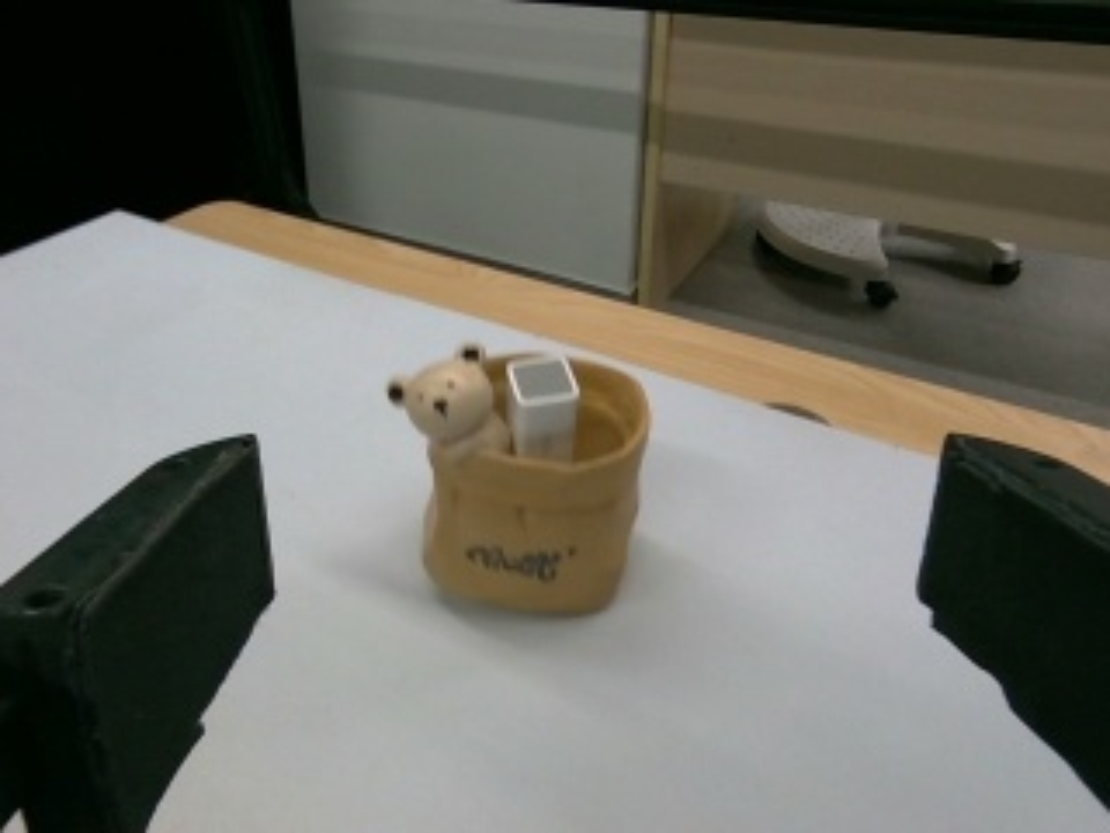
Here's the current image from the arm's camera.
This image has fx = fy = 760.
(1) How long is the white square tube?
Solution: It's 3.3 cm long.
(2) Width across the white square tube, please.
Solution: My estimate is 2.2 cm.
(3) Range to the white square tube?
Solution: Maybe 23.7 cm.
